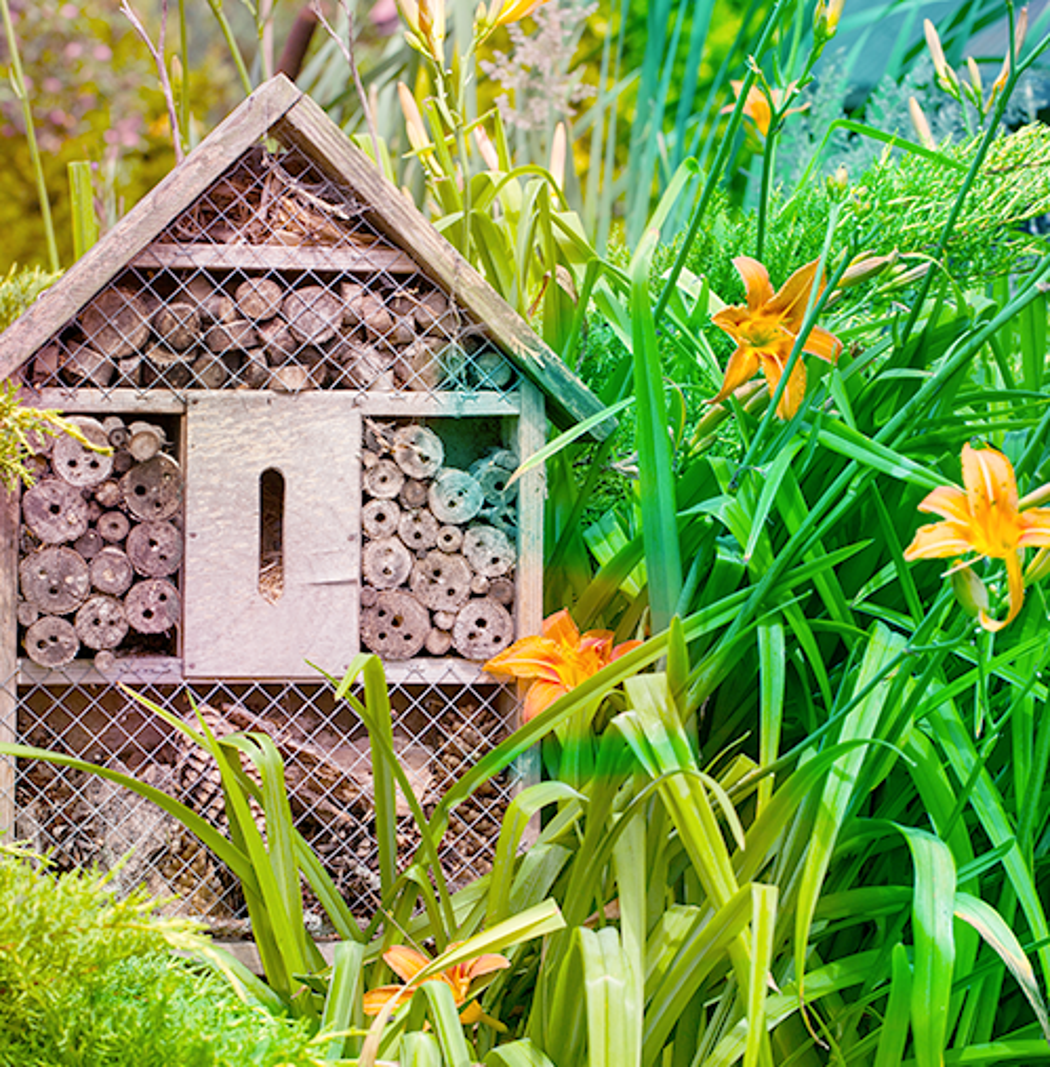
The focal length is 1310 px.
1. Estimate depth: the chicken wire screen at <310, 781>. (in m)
0.947
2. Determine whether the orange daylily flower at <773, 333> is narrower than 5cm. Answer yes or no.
no
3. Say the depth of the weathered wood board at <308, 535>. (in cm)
93.4
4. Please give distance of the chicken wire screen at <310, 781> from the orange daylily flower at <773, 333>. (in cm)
45.4
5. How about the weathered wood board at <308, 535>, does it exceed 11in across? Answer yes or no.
no
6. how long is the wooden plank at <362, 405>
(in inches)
14.1
